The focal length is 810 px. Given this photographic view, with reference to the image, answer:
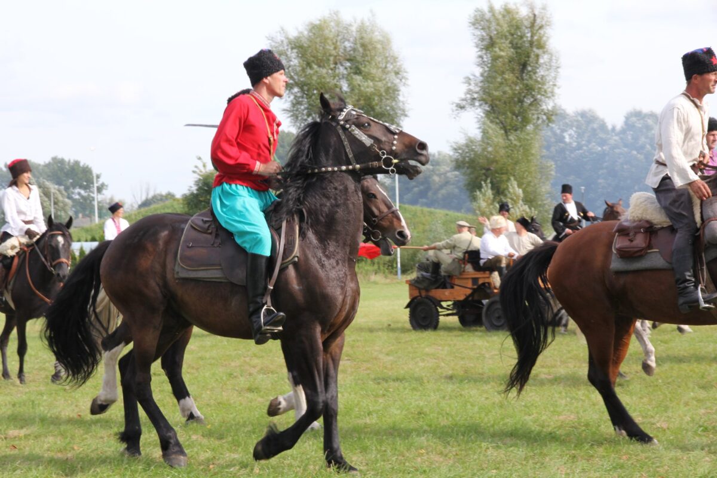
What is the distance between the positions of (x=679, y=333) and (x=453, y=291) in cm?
441

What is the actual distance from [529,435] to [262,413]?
2857 millimetres

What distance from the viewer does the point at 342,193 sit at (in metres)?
5.97

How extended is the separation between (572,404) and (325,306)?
153 inches

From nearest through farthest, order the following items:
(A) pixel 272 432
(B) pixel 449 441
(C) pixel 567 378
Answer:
1. (A) pixel 272 432
2. (B) pixel 449 441
3. (C) pixel 567 378

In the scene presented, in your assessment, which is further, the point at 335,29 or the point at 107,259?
the point at 335,29

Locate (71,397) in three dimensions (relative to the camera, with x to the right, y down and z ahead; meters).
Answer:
(-3.38, 1.87, 9.52)

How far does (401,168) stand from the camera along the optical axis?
5.86 m

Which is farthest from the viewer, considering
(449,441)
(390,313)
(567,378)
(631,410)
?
(390,313)

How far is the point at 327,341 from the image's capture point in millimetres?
6062

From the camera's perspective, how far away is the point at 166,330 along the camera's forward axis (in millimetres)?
6637

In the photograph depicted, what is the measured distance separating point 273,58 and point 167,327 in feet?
7.64

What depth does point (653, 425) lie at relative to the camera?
290 inches

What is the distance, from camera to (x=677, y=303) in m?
6.68

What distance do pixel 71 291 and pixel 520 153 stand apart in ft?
135

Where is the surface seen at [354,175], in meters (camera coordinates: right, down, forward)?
(-0.03, -0.47, 6.03)

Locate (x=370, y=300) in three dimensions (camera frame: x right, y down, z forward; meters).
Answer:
(0.40, 2.01, 26.34)

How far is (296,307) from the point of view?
5719 mm

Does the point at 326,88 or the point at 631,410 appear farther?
the point at 326,88

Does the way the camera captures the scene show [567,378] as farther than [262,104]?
Yes

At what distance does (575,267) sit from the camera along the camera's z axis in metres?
7.39

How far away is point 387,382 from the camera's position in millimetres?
10398

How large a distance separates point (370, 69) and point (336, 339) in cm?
4533
